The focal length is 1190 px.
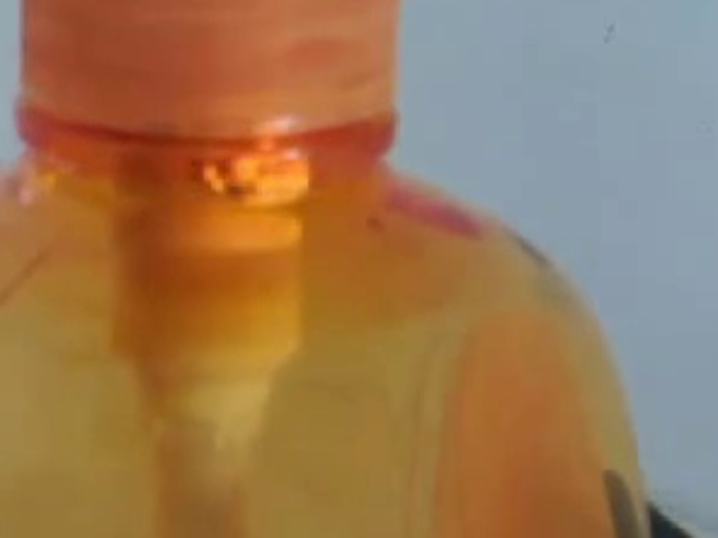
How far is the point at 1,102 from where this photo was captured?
0.58m

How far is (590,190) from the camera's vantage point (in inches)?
16.76

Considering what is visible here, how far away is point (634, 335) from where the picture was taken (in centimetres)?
44.2

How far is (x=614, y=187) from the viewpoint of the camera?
42.1cm

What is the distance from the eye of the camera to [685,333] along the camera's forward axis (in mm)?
432

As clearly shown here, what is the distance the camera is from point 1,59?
572mm

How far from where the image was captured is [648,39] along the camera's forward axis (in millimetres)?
391

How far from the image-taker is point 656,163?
1.343 ft

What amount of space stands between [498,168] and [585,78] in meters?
0.05

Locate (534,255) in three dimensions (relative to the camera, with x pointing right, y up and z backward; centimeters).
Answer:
(6.3, 0.5, -44.6)

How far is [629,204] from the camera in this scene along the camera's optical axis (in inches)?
16.56

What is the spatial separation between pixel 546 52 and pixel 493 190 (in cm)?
5.8

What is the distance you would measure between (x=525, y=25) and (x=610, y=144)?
49 mm

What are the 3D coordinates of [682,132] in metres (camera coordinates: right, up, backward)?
(0.103, 0.044, -0.399)

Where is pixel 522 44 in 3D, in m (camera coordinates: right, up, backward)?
(0.055, 0.076, -0.415)
